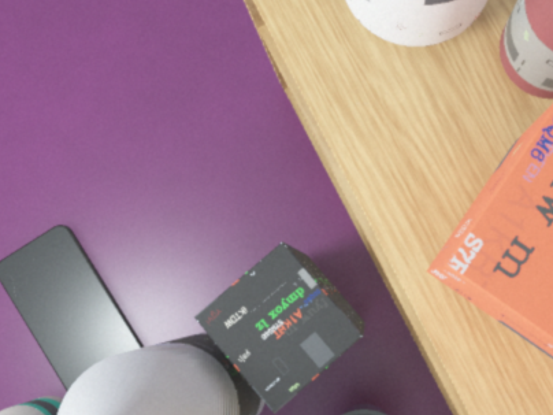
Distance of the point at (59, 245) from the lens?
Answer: Estimated at 73.1 centimeters.
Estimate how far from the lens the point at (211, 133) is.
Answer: It's about 73.5 centimeters away.
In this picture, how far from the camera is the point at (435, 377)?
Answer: 68.5 centimeters from the camera.
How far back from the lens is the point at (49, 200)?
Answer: Roughly 74.4 centimeters from the viewpoint.
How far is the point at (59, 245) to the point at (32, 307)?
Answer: Best guess: 5.4 centimeters.
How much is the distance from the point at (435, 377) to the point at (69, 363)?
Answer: That's roughly 29.5 centimeters.
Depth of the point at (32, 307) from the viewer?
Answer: About 72.8 centimeters.
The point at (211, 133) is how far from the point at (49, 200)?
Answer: About 14.4 centimeters.
